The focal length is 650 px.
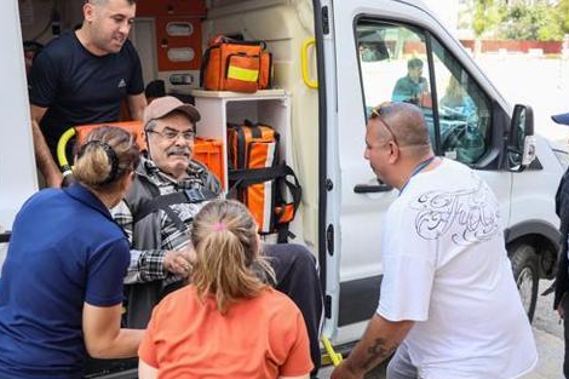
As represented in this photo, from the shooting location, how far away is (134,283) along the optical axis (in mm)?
2572

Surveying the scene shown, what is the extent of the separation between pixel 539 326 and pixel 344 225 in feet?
7.40

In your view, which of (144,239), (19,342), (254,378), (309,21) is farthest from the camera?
(309,21)

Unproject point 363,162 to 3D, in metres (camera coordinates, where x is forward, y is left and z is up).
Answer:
(3.27, -0.40, 0.13)

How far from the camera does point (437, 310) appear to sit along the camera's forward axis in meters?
2.08

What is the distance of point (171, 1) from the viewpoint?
14.2 feet

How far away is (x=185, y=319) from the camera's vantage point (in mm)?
1628

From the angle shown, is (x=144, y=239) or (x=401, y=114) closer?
(x=401, y=114)

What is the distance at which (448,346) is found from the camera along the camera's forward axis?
6.89ft

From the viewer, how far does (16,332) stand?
1.84m

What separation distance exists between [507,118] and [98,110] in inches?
89.9

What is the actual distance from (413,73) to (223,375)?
2.44 m

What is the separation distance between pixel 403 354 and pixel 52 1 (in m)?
3.49

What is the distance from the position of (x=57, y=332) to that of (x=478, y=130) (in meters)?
2.77

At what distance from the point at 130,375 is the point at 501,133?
97.2 inches

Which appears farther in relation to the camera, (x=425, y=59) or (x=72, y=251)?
(x=425, y=59)

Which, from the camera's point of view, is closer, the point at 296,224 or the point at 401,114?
the point at 401,114

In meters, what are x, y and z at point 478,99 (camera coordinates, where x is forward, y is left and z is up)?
(3.77, -1.11, 0.51)

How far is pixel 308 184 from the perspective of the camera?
11.9 ft

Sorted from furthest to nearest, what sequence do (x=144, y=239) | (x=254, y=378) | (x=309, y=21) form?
(x=309, y=21) > (x=144, y=239) > (x=254, y=378)

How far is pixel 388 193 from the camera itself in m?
3.37

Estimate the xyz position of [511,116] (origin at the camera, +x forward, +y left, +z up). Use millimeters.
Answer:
(3758, -1288, 409)

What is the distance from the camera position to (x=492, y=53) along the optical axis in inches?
1841
